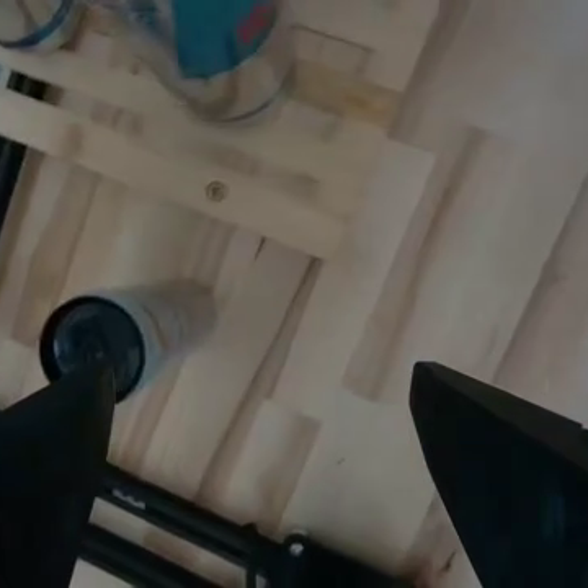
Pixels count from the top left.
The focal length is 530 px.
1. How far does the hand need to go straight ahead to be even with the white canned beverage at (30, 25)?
Approximately 13.0 cm.
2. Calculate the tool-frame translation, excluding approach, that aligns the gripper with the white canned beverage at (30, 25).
8.7 cm to the left, 8.6 cm up.
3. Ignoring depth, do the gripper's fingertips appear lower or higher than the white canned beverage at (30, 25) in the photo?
Lower.
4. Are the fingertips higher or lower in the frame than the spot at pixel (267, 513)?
Higher.
